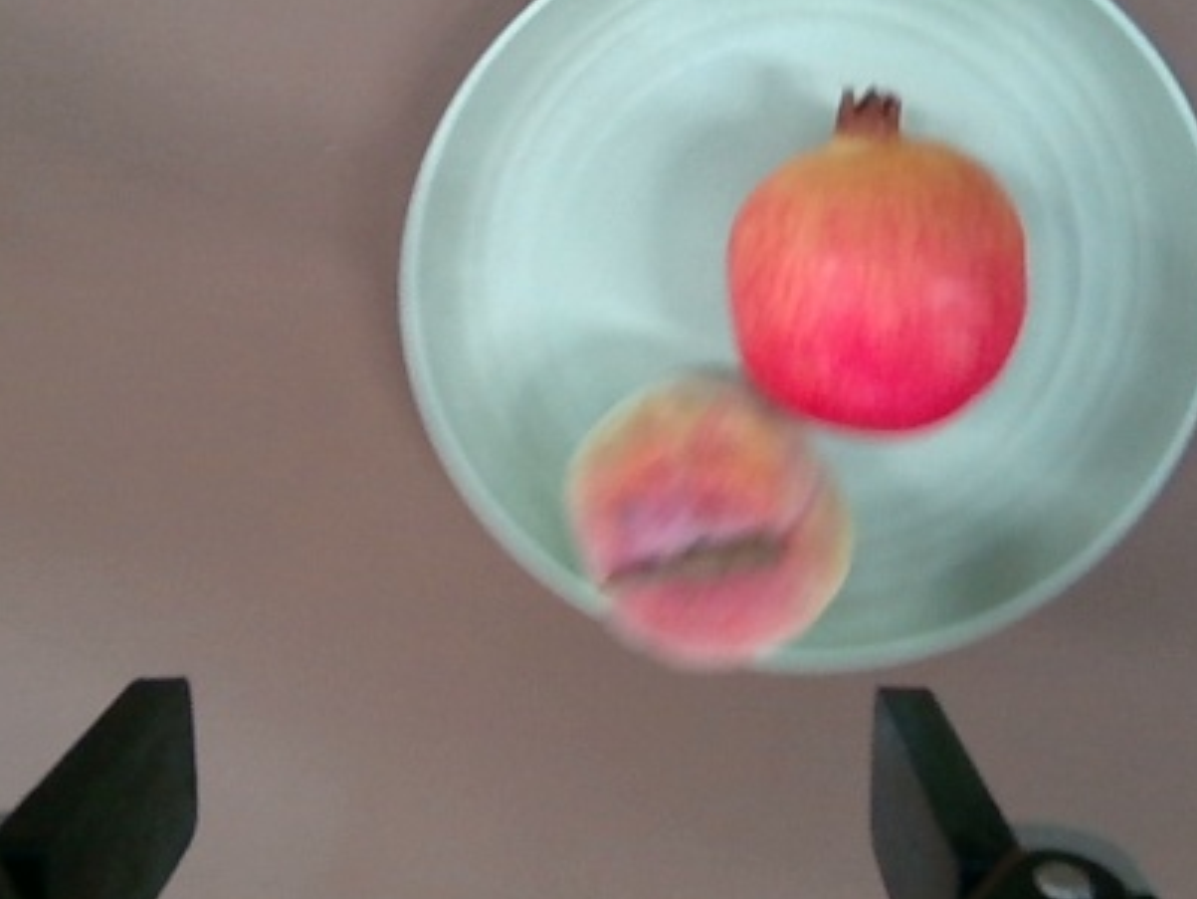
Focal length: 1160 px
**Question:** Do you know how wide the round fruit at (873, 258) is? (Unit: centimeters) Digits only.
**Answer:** 7.6

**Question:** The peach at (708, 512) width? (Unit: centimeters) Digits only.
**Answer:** 6.9

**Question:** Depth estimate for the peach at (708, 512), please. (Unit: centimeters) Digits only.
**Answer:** 30.4

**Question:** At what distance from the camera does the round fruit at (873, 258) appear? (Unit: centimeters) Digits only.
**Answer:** 27.1

